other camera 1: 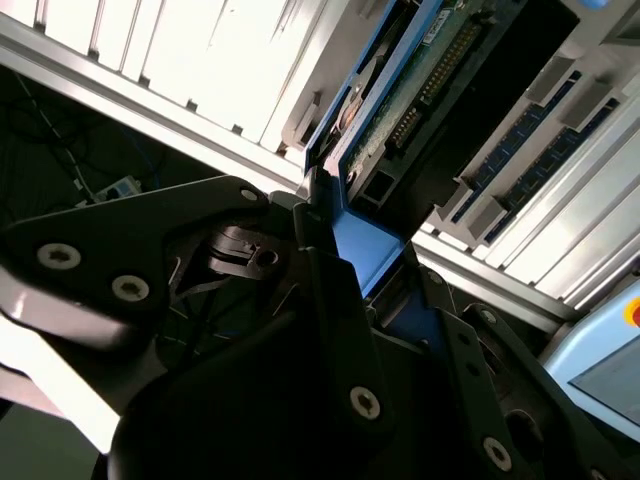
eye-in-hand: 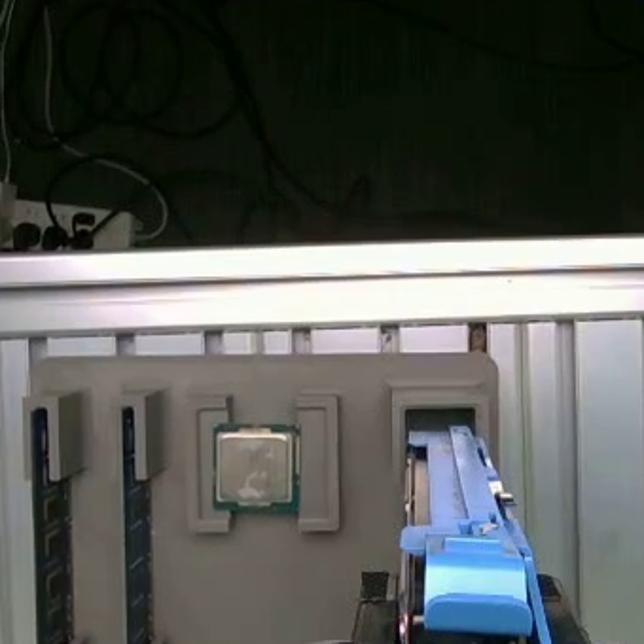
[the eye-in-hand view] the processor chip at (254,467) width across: 36 millimetres
